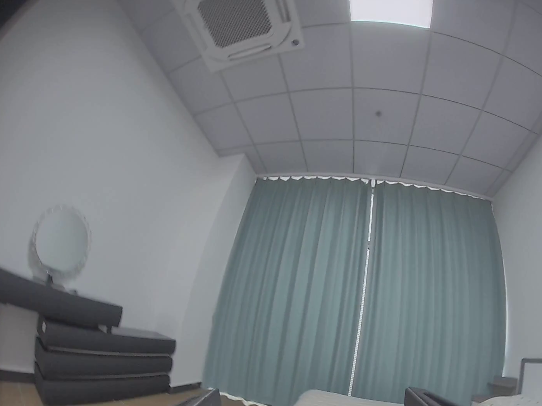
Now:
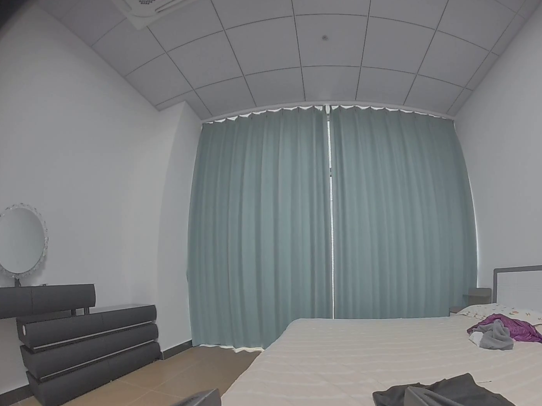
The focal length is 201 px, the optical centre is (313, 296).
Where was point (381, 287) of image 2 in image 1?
[403, 368]
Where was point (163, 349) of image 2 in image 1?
[172, 384]
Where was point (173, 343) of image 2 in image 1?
[183, 382]
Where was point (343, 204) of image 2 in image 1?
[377, 279]
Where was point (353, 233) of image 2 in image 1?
[383, 309]
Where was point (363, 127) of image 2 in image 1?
[404, 204]
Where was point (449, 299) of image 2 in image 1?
[472, 386]
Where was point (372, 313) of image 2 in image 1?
[390, 393]
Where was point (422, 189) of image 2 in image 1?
[456, 270]
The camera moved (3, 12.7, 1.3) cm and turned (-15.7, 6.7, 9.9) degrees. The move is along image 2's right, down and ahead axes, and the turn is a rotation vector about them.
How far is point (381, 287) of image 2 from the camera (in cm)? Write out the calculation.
In image 1: (403, 368)
Lens distortion: too large to triangulate
Depth ~ 197.5 cm
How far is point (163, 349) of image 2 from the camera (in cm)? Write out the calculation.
In image 1: (172, 384)
Lens distortion: too large to triangulate
Depth ~ 168.5 cm
